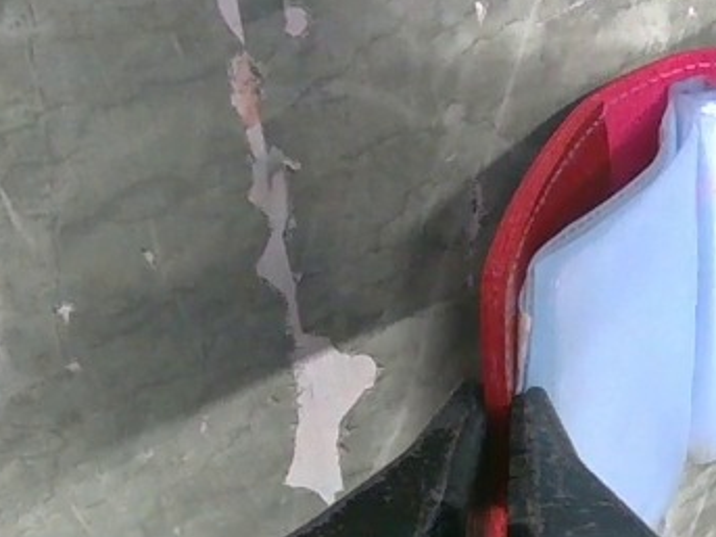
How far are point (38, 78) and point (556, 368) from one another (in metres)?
0.08

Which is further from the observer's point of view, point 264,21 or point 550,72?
point 550,72

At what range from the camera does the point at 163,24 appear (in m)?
0.13

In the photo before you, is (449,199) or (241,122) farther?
(449,199)

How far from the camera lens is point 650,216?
0.502ft

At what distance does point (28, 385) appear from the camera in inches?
5.50

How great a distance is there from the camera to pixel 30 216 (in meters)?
0.13

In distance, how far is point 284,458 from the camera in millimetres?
167

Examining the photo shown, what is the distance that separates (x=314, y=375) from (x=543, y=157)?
5.5cm

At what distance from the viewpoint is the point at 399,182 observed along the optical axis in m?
0.15

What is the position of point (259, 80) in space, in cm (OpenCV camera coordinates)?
(-1.3, -2.7, 13.4)

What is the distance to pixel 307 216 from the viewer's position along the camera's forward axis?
14.7 cm

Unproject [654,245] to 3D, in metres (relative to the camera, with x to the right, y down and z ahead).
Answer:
(0.053, -0.004, 0.156)

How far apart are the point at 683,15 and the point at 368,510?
0.12m

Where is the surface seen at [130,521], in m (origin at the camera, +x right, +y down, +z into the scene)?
(-0.037, 0.042, 0.158)

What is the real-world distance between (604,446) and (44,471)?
0.09 metres

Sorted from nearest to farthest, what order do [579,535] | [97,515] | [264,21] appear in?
[579,535]
[264,21]
[97,515]

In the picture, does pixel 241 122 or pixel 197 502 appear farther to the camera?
pixel 197 502

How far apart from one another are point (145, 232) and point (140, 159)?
1.1 centimetres

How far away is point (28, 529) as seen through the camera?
15.0 cm

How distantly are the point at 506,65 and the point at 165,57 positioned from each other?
55 millimetres

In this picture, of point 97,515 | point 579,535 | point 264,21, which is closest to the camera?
point 579,535

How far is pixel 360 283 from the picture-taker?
0.516 feet
